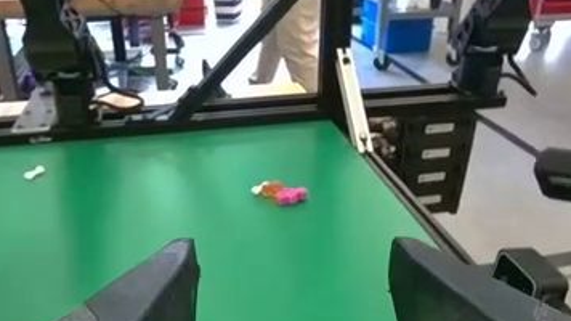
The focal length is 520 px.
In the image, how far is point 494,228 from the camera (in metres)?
2.113

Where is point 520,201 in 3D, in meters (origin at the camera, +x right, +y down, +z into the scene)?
(1.018, 0.180, 2.338)

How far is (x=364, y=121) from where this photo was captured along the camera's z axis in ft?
2.298

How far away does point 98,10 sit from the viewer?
6.183 feet

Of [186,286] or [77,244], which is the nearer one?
[186,286]

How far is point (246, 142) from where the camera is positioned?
706 millimetres

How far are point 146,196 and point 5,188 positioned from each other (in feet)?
0.543

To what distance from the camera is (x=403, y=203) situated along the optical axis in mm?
564

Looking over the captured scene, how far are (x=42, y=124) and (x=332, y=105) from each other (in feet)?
1.330

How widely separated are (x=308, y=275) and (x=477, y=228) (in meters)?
1.824

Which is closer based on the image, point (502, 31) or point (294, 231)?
point (294, 231)

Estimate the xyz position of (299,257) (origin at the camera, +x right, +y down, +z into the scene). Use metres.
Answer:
(0.011, 0.088, 0.470)

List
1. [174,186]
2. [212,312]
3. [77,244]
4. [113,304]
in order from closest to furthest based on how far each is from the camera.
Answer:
[113,304], [212,312], [77,244], [174,186]

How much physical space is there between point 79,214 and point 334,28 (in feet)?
1.348

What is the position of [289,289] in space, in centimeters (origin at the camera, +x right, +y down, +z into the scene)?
(0.2, 10.7, 42.9)

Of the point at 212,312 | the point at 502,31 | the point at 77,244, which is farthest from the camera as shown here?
the point at 502,31

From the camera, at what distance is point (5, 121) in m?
0.699

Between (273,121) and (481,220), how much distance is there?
1.644 metres

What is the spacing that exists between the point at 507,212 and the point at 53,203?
2075mm

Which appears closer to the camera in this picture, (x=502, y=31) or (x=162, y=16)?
(x=502, y=31)

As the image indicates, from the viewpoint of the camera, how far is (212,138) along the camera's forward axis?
70.8 centimetres

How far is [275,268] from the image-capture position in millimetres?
454

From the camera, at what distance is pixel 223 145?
69.2 cm
